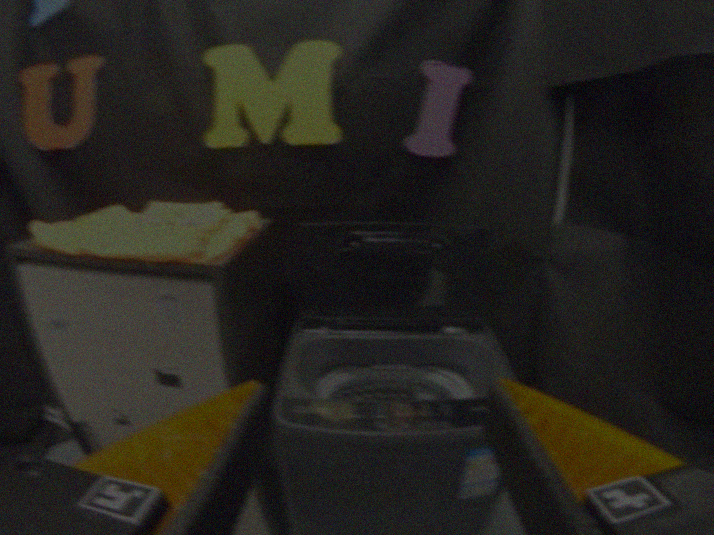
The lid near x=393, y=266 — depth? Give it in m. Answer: 0.789
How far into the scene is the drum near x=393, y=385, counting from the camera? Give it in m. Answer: 0.780
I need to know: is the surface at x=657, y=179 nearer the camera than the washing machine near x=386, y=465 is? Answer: no
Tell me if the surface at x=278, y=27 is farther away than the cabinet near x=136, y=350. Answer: yes
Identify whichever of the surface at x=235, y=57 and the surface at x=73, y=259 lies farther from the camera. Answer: surface at x=235, y=57
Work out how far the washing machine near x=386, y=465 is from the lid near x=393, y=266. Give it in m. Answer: 0.405
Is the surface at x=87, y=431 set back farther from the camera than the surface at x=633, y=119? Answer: no
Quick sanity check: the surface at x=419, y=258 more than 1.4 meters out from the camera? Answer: no
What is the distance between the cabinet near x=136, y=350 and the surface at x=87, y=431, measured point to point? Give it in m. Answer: 0.298
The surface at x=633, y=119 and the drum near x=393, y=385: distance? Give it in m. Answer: 0.808
